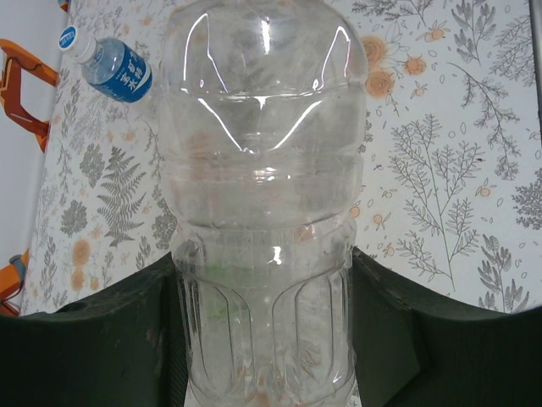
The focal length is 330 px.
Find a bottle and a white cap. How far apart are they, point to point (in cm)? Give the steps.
Bottle: pixel (113, 68), depth: about 36.2 cm
White cap: pixel (76, 42), depth: about 33.4 cm
Gap in the image plane: about 2.9 cm
Depth gap = 36.2 - 33.4 = 2.8 cm
Total distance = sqrt(gap in the image plane^2 + depth gap^2) = sqrt(2.9^2 + 2.8^2) = 4.0 cm
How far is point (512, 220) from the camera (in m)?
0.29
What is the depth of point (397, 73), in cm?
34.9
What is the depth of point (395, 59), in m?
0.35
